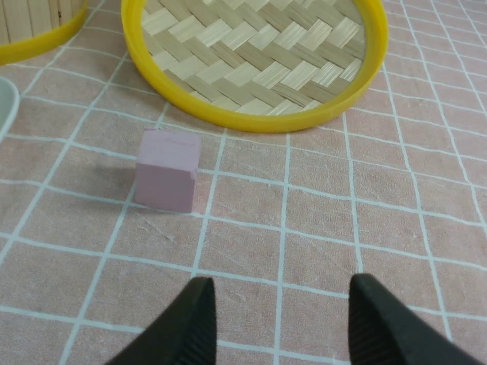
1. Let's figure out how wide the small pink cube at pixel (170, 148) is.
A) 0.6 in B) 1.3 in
B
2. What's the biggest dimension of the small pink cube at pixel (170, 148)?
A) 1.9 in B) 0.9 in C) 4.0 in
A
